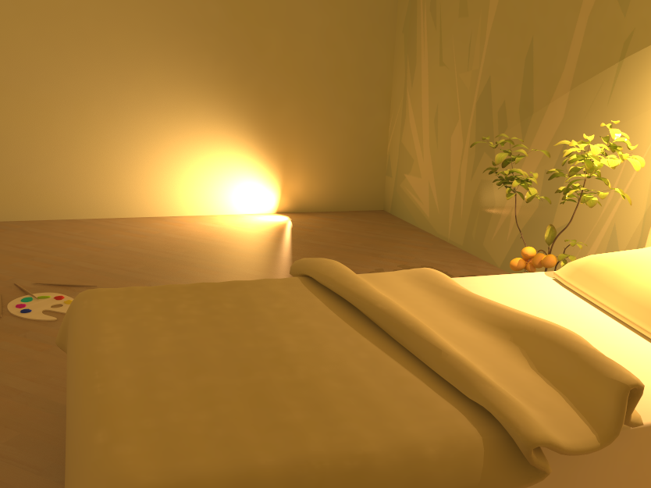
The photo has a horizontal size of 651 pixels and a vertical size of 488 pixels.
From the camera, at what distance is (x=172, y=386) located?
4.85ft

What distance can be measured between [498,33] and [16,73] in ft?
9.76

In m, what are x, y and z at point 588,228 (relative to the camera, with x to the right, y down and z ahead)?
(1.26, -0.07, 3.34)

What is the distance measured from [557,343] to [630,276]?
0.71m

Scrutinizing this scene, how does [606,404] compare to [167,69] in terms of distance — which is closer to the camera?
[606,404]

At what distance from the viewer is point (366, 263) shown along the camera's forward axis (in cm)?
400

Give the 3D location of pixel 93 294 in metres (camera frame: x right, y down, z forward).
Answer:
(-0.68, 0.15, 2.01)

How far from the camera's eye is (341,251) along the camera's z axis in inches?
167

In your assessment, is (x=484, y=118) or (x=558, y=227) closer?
(x=558, y=227)

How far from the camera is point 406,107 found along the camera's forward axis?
5054 mm

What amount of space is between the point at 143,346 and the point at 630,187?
7.64ft

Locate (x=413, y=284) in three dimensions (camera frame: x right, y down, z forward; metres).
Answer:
(0.29, 0.13, 2.26)

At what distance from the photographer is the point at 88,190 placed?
469cm

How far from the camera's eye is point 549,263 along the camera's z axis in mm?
2828

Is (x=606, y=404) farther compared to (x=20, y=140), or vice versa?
(x=20, y=140)

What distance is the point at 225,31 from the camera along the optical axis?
473 cm

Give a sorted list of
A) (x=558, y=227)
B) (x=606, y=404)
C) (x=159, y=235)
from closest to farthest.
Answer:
1. (x=606, y=404)
2. (x=558, y=227)
3. (x=159, y=235)

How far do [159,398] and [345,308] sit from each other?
73 cm

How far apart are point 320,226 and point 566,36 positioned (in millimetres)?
2081

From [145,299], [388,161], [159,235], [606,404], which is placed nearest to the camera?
[606,404]

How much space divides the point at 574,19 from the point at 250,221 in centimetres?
249

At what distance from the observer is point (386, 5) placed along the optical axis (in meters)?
5.08

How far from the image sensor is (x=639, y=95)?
9.87ft
